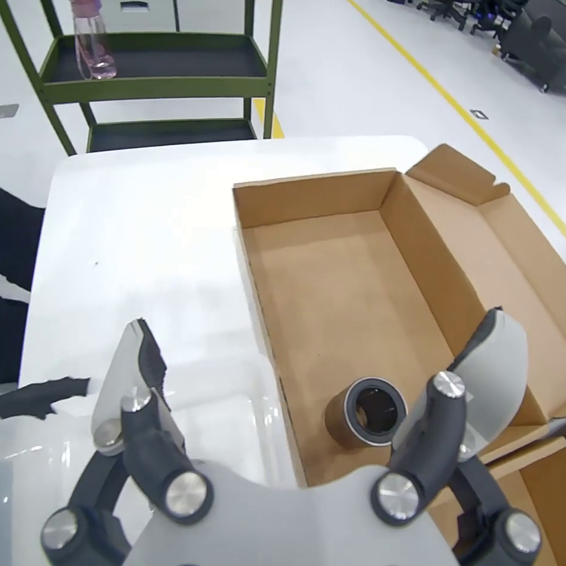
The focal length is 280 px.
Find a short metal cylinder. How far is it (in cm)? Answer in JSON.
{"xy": [378, 419], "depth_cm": 23.7}
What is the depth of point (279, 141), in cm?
45.4
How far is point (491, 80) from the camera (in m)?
2.182
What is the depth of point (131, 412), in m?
0.078
